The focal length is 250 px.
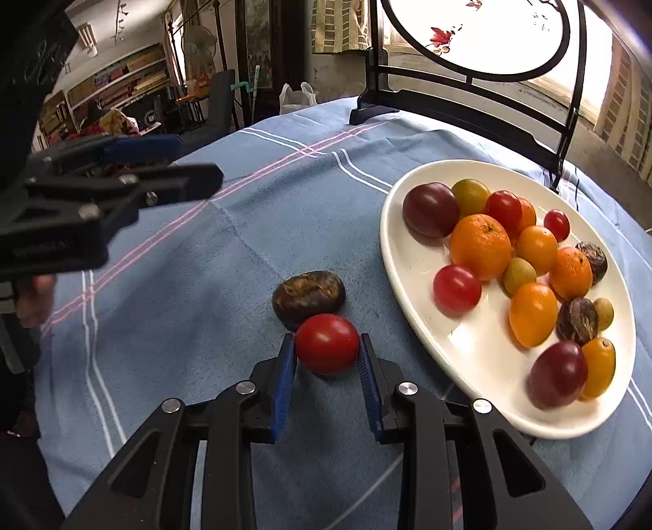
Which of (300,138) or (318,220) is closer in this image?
(318,220)

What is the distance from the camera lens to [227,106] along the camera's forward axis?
1.42 m

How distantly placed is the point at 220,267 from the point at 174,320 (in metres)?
0.05

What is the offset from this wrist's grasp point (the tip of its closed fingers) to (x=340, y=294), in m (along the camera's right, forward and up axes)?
(0.006, 0.016, 0.027)

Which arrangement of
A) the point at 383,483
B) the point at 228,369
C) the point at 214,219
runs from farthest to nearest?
1. the point at 214,219
2. the point at 228,369
3. the point at 383,483

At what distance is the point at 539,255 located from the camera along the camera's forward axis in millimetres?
128

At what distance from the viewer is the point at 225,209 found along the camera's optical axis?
21.8cm

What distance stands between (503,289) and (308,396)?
0.15 meters

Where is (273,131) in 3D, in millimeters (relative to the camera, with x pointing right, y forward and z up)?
(-85, 340, 230)

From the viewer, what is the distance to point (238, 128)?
1.69 metres

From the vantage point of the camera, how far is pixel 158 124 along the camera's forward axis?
2448 mm

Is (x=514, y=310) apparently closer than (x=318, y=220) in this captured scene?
Yes

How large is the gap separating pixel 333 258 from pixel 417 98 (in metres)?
0.36

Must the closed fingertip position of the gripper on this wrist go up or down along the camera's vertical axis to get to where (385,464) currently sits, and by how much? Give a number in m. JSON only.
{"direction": "down", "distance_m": 0.056}

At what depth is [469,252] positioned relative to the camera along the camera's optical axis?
13.7cm

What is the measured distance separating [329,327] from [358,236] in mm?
100

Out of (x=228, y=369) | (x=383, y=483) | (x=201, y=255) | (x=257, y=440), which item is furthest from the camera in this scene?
(x=201, y=255)

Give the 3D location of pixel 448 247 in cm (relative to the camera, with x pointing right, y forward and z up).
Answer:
(8.9, 17.1, 2.2)

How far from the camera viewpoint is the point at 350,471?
0.314ft

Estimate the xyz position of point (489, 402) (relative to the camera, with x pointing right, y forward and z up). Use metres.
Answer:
(0.055, 0.064, -0.042)

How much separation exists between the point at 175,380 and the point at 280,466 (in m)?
0.08

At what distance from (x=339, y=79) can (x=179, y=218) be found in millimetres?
1349

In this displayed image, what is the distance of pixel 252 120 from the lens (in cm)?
143.6

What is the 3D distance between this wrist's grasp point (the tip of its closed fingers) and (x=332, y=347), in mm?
24

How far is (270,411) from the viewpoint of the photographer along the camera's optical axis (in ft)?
0.23

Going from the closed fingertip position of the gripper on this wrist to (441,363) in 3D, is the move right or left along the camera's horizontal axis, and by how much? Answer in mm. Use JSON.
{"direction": "right", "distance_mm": 49}
